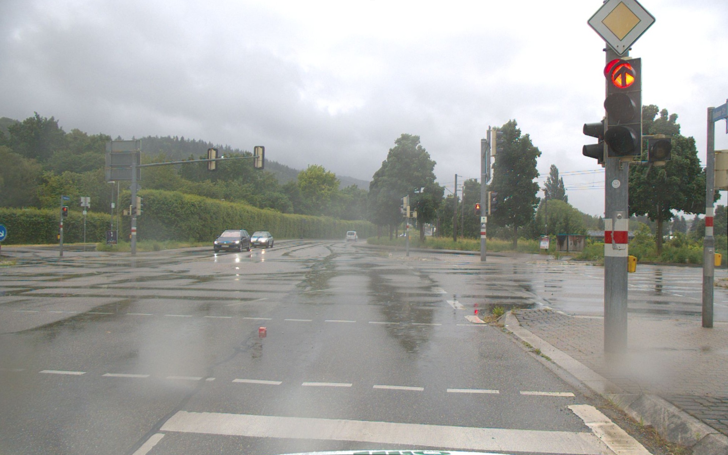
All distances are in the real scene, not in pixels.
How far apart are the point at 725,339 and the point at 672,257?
29.9 m

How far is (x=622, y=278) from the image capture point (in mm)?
20434

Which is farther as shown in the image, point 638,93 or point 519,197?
point 519,197

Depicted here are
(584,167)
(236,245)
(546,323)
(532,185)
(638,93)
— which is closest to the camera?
(638,93)

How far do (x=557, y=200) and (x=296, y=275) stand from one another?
40.7ft

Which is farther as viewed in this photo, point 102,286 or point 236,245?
point 236,245

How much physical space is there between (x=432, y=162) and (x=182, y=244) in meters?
22.6

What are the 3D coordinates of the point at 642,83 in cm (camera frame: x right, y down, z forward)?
(326, -159, 731)

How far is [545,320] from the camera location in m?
9.91

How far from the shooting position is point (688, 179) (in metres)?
40.2

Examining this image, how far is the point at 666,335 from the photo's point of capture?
8.82 meters

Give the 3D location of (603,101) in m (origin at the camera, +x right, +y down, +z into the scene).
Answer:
(2.95, -1.48, 7.73)

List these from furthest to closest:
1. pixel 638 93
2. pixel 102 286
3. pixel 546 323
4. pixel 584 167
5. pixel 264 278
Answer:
pixel 264 278
pixel 102 286
pixel 546 323
pixel 584 167
pixel 638 93

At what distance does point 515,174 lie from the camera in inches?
1779

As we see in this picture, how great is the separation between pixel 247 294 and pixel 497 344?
760 centimetres

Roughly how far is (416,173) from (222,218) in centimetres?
1959

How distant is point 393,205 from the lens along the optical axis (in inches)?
2138

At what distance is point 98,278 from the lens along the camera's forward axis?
58.4 ft

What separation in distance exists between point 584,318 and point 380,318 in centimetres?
353

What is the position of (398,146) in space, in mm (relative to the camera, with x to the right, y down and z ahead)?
(2486, -6444, 53202)

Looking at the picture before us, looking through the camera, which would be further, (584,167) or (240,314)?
(240,314)

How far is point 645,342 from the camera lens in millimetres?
7846

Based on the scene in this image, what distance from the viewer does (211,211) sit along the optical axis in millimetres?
54817
